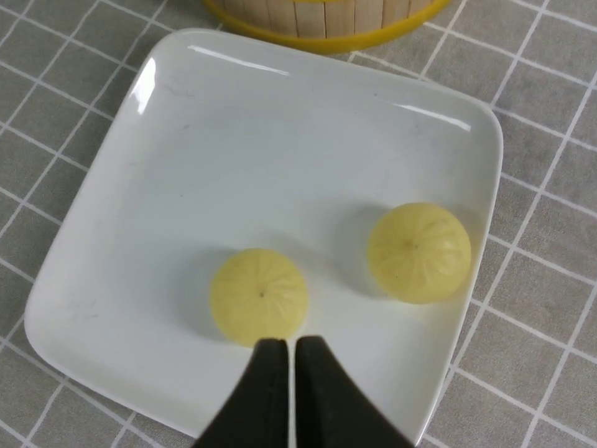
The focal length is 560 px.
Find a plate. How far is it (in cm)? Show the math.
Pixel: (274, 142)
Endpoints: (78, 194), (466, 304)
Apparent span = √((466 − 78)² + (304 − 194)²) = 403 px
Real span ≈ 24.7 cm
Depth = focal length × real span / apparent span = 560 × 24.7 / 403 = 34.3 cm
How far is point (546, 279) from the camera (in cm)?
33.0
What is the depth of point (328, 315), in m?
0.333
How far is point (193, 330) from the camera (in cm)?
34.1
